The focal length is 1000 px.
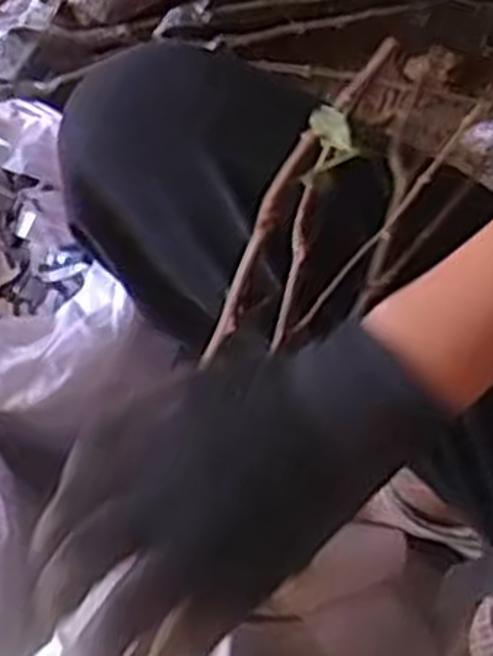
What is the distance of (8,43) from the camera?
0.94 metres

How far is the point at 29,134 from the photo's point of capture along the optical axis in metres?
0.81

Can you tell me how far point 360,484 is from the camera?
42.2cm

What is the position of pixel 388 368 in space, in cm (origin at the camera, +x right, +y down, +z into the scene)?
(5.8, 1.5, 41.7)

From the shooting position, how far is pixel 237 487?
40.6 cm

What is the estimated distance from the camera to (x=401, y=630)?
0.83m

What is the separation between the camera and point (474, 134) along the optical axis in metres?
0.95

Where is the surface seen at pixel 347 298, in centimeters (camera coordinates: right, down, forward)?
(5.6, -1.7, 55.5)

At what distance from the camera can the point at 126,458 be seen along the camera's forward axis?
16.10 inches

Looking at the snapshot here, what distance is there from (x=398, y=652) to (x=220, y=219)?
0.43 metres

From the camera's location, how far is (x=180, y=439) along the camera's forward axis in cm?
40.2

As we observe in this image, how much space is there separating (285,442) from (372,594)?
17.48 inches

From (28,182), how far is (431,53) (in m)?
0.45

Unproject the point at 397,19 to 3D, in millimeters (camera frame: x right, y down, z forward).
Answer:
(155, -313, 981)

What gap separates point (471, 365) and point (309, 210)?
15.1cm

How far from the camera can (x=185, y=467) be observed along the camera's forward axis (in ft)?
1.31

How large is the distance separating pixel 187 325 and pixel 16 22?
0.54 m

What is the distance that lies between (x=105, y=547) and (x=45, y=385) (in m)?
0.34
